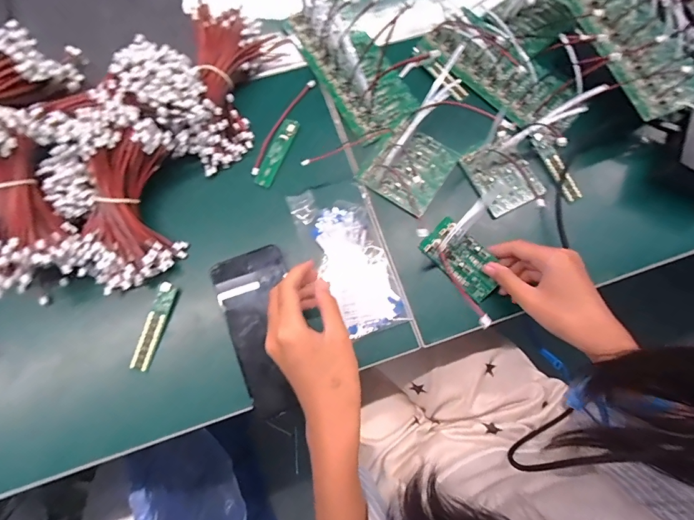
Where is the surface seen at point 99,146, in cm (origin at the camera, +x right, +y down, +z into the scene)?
(-22.3, -10.2, 34.7)

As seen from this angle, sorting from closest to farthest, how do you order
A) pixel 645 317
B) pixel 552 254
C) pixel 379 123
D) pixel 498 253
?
pixel 552 254 → pixel 498 253 → pixel 379 123 → pixel 645 317

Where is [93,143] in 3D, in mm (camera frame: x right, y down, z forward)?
(-226, -105, 345)

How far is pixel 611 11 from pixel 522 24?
0.093 m

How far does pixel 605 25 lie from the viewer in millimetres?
400

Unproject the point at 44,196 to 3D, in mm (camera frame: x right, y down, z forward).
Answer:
(-283, -60, 361)

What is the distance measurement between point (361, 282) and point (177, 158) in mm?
236

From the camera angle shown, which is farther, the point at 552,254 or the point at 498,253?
the point at 498,253

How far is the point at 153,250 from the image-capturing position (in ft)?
1.215

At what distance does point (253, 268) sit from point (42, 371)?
0.238 meters

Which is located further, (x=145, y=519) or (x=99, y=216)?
(x=145, y=519)

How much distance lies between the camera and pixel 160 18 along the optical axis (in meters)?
0.462

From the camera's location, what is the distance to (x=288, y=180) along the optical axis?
413 mm

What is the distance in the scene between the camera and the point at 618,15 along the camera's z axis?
408 mm

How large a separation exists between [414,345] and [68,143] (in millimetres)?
380

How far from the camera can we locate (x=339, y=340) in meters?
0.307

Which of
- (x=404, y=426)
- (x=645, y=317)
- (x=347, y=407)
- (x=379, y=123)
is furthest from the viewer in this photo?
(x=645, y=317)

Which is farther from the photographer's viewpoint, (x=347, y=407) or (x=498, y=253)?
(x=498, y=253)

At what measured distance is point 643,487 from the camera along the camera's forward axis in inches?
10.69

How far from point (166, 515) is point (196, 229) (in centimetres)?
37.9

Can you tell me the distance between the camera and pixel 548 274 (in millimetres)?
335

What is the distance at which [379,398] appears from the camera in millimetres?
504

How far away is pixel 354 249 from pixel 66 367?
1.066ft
